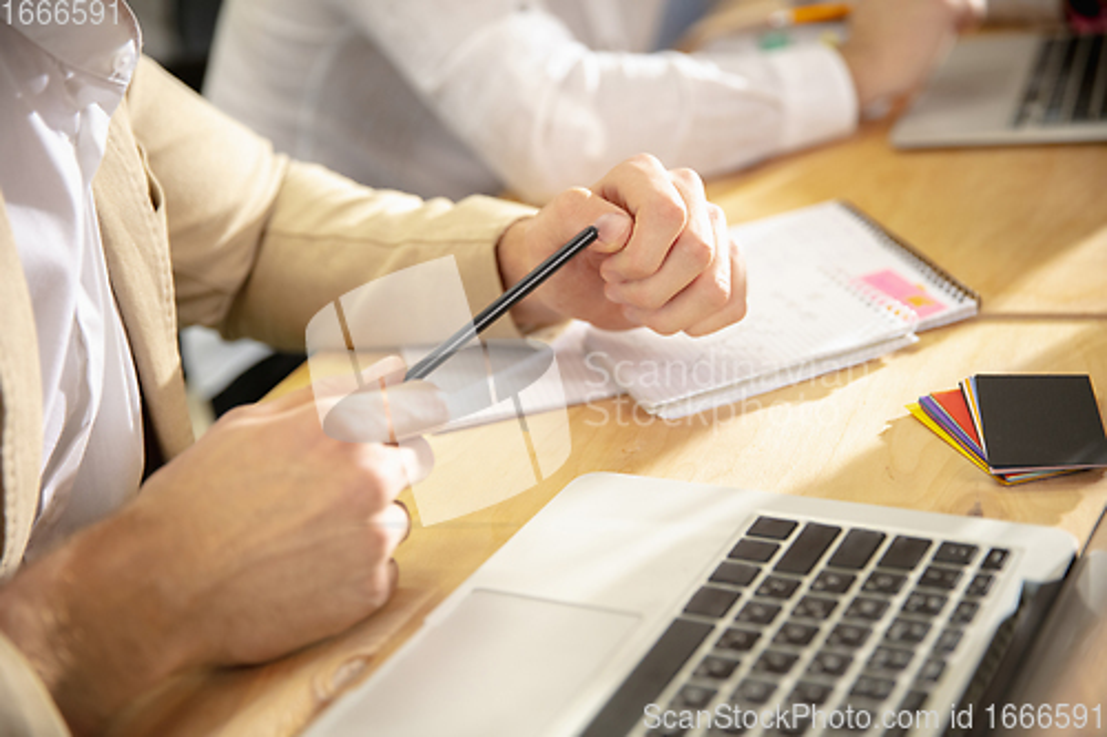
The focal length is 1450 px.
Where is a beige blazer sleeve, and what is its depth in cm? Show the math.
Pixel: (288, 222)
Endpoints: (156, 178), (501, 288)
Apparent span = sqrt((501 - 156)**2 + (288 - 178)**2) = 362 px
True span ~ 22.6 cm
Depth = focal length * true span / apparent span = 1450 * 22.6 / 362 = 90.5 cm
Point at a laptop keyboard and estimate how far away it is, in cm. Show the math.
Pixel: (811, 631)
Endpoints: (585, 733), (1001, 574)
Apparent span = sqrt((1001 - 585)**2 + (733 - 574)**2) = 445 px
True span ~ 17.8 cm
Depth = focal length * true span / apparent span = 1450 * 17.8 / 445 = 58.0 cm
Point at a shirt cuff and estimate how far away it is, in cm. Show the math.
Pixel: (813, 94)
Endpoints: (802, 47), (824, 140)
Apparent span = sqrt((824 - 802)**2 + (140 - 47)**2) = 96 px
True span ~ 7.5 cm
Depth = focal length * true span / apparent span = 1450 * 7.5 / 96 = 113.3 cm
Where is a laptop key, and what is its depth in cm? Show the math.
Pixel: (649, 678)
Endpoints: (596, 735), (700, 623)
Apparent span = sqrt((700 - 596)**2 + (735 - 623)**2) = 153 px
True span ~ 6.1 cm
Depth = focal length * true span / apparent span = 1450 * 6.1 / 153 = 57.8 cm
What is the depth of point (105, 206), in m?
0.764
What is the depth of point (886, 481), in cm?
67.1
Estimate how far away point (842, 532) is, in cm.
62.7
